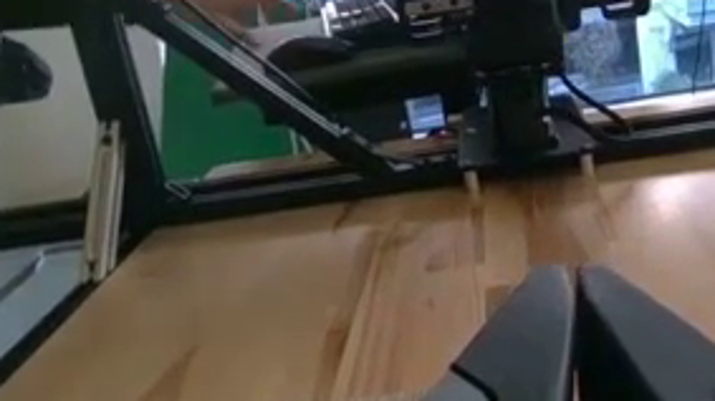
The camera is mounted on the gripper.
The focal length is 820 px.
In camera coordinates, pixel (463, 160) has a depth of 75 cm.
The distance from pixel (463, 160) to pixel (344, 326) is 26 cm.
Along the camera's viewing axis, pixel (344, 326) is 55 cm out.
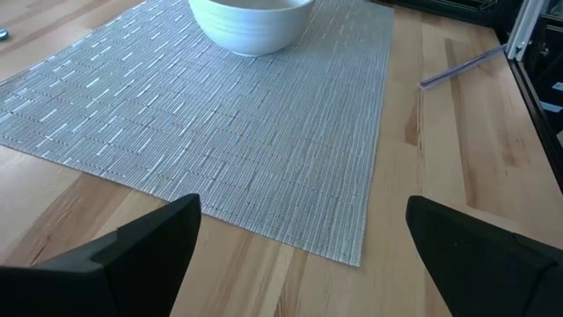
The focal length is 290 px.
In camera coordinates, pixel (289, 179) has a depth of 25 cm.
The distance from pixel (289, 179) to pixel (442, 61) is 34 cm.
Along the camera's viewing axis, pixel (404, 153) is 29 cm out.
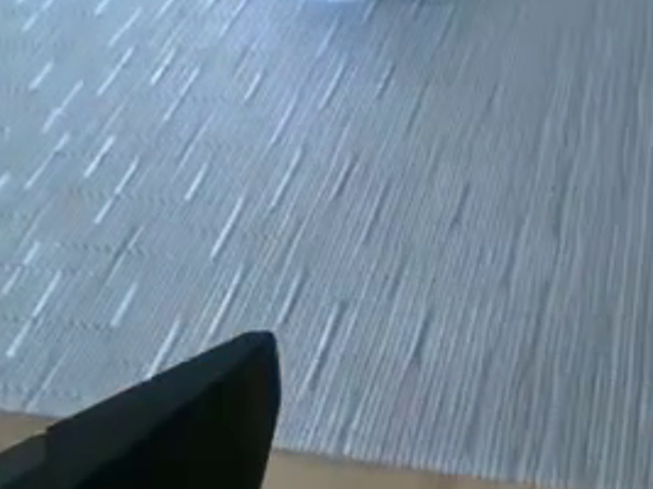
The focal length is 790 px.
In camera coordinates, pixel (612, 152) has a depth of 28 cm.
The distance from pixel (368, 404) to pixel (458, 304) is 4 cm.
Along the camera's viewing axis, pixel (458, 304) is 25 cm out.
